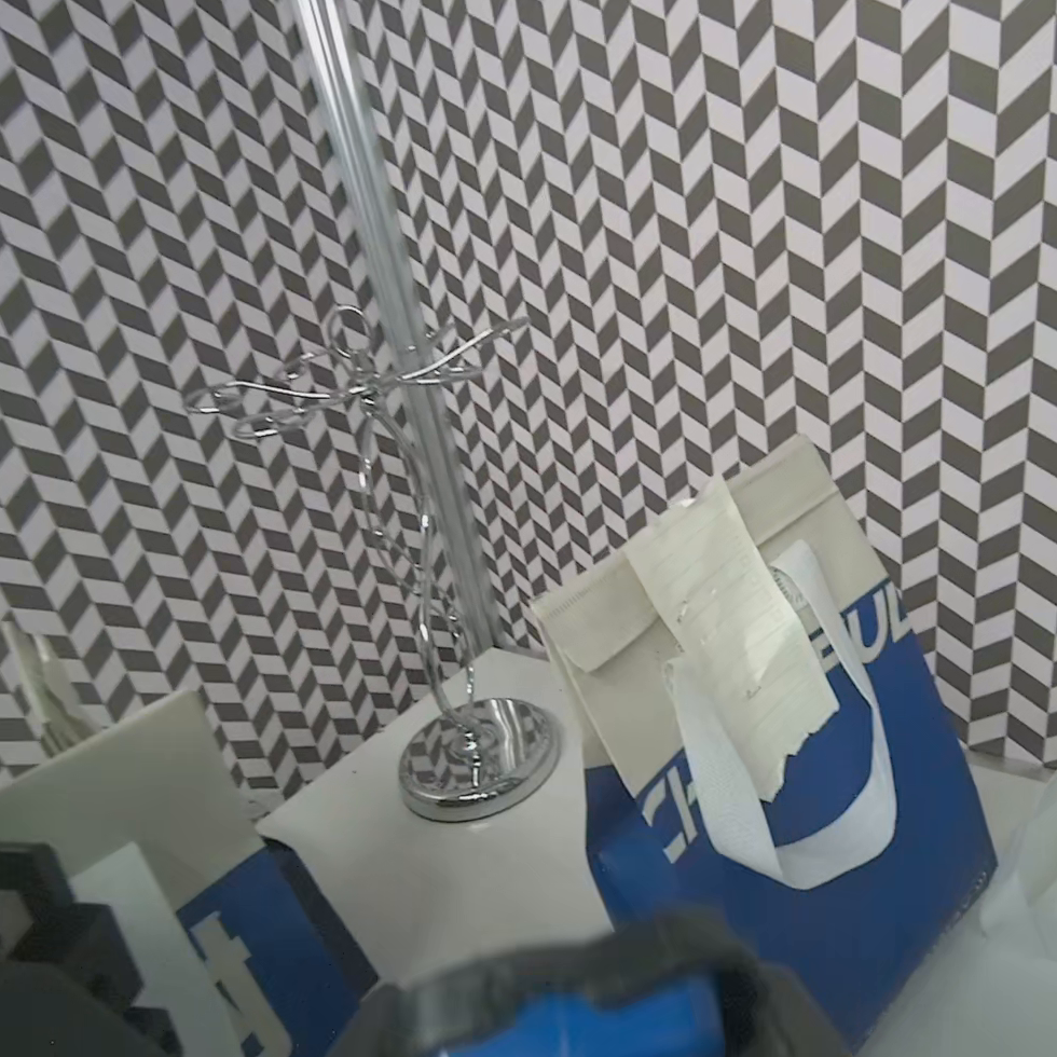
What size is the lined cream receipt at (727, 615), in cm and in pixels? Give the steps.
Physical span ≈ 12.3 cm
Endpoints: (671, 511), (798, 746)
Span in the image = sqrt((798 - 671)^2 + (746 - 511)^2) = 267 px
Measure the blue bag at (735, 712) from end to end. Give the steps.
Physical span ≈ 26.1 cm
Endpoints: (655, 521), (870, 1031)
Span in the image = sqrt((870 - 655)^2 + (1031 - 521)^2) = 553 px
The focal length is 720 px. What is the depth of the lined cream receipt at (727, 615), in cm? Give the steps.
Distance from the camera = focal length * physical span / span in the image = 720 * 12.3 / 267 = 33.2 cm
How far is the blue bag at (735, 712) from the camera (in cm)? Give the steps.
Distance from the camera = focal length * physical span / span in the image = 720 * 26.1 / 553 = 34.0 cm
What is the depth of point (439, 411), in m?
0.779
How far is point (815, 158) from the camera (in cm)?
45.2
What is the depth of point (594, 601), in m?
0.318
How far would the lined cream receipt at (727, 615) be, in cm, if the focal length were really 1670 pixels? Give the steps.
Distance from the camera = focal length * physical span / span in the image = 1670 * 12.3 / 267 = 76.9 cm
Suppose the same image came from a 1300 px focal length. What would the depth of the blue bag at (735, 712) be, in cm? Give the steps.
Distance from the camera = focal length * physical span / span in the image = 1300 * 26.1 / 553 = 61.4 cm
